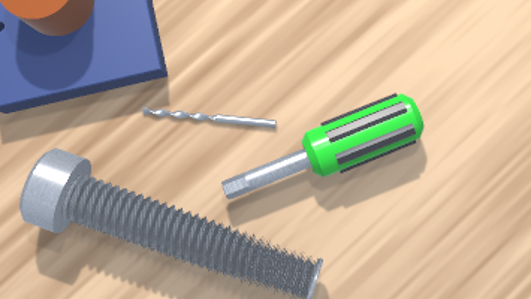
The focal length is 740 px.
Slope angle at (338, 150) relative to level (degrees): 9
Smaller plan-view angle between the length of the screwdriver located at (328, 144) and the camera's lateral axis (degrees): 22
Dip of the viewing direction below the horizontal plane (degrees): 84
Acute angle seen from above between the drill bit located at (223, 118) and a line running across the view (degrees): 6
